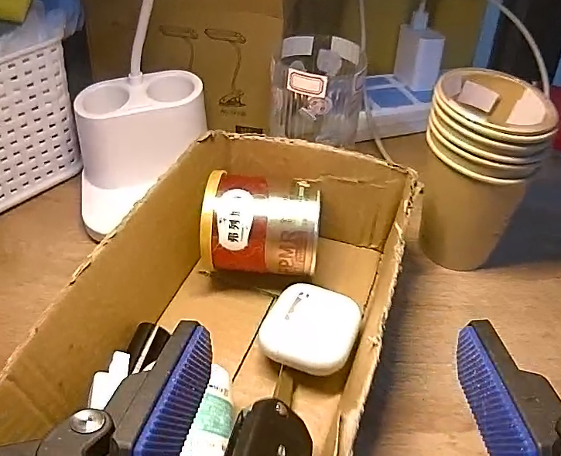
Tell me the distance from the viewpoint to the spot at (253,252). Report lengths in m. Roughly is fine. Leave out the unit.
0.25
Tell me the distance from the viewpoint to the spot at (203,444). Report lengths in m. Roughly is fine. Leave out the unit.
0.17
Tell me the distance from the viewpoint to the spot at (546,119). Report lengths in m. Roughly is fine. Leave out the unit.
0.22
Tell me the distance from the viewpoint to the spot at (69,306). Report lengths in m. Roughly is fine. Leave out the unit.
0.19
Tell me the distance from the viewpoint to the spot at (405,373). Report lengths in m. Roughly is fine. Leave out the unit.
0.24
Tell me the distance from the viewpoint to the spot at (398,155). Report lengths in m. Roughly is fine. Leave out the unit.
0.38
